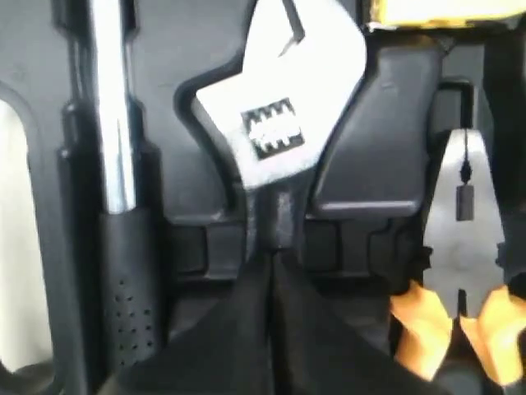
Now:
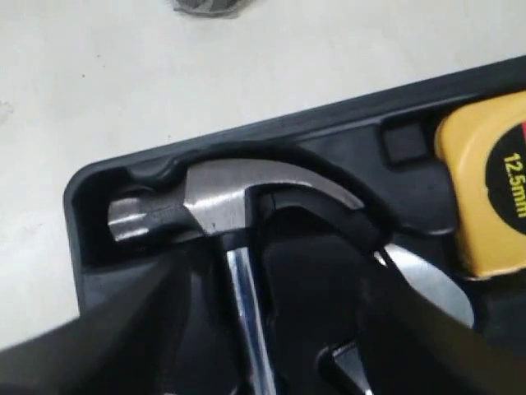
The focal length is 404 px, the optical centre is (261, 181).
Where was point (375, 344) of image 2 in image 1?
on the gripper
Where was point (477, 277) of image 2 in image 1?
[380, 24]
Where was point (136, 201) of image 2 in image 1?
out of view
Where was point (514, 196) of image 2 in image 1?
out of view
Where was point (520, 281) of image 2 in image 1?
[427, 42]
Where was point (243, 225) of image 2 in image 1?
out of view
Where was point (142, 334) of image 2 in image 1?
on the gripper
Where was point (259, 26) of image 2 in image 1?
out of view
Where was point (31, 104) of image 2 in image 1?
out of view
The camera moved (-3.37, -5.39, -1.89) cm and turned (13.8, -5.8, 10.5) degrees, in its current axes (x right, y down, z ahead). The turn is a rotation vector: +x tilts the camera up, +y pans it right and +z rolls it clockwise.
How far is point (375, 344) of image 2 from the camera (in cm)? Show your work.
Match in image 1: it moves with the camera, so can't triangulate
Depth by eye ≈ 9.9 cm
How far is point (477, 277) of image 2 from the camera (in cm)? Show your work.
Match in image 1: (380, 24)
Lens distortion: small
Corrected for the turn = (380, 24) rotated by (-13.8, 5.8, -10.5) degrees = (395, 103)
Disparity in y = 103 - 277 = -174 px
Pixels from centre = 103 - 181 = -78 px
Depth = (focal length × move down - pixels from centre × move ahead) / disparity = (404 × (-5.39) - (-78) × (-1.89)) / (-174) = (-2177.56 - 147.42) / (-174) = -2324.98 / (-174) = 13.4 cm
